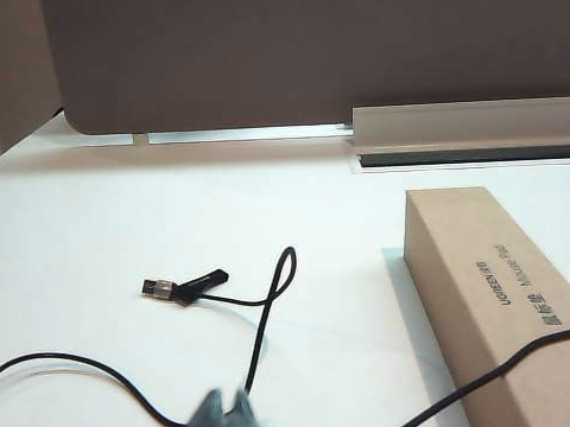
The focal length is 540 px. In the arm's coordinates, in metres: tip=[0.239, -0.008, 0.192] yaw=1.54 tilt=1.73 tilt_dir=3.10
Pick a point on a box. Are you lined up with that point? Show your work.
Box: pixel (532, 329)
Where the gripper would land, going straight down: below the picture
Offset right in the picture ≈ 0.134 m
Offset up in the picture ≈ 0.167 m
Picture right, in the arm's axes = (cos(yaw), sin(yaw)) = (cos(1.54), sin(1.54)) = (0.031, 1.000)
Picture up, in the arm's axes = (-sin(yaw), cos(yaw)) = (-1.000, 0.031)
Move = offset right × picture right + offset up × picture up = 0.134 × (0.031, 1.000) + 0.167 × (-1.000, 0.031) = (-0.163, 0.139) m
Goal = tip + move = (0.239, -0.008) + (-0.163, 0.139) = (0.076, 0.131) m
Length of the move = √((-0.163)² + 0.139²) = 0.214 m
Lined up (within 0.02 m)? 0.214 ≥ 0.02, so no
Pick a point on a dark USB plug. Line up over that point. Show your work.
Dark USB plug: pixel (182, 287)
Where the gripper would land, going straight down: below the picture
Offset right in the picture ≈ -0.083 m
Offset up in the picture ≈ 0.309 m
Picture right, in the arm's axes = (cos(yaw), sin(yaw)) = (cos(1.54), sin(1.54)) = (0.031, 1.000)
Picture up, in the arm's axes = (-sin(yaw), cos(yaw)) = (-1.000, 0.031)
Move = offset right × picture right + offset up × picture up = -0.083 × (0.031, 1.000) + 0.309 × (-1.000, 0.031) = (-0.312, -0.073) m
Goal = tip + move = (0.239, -0.008) + (-0.312, -0.073) = (-0.073, -0.081) m
Length of the move = √((-0.312)² + (-0.073)²) = 0.320 m
Lined up before moving (within 0.02 m)? 0.320 ≥ 0.02, so no
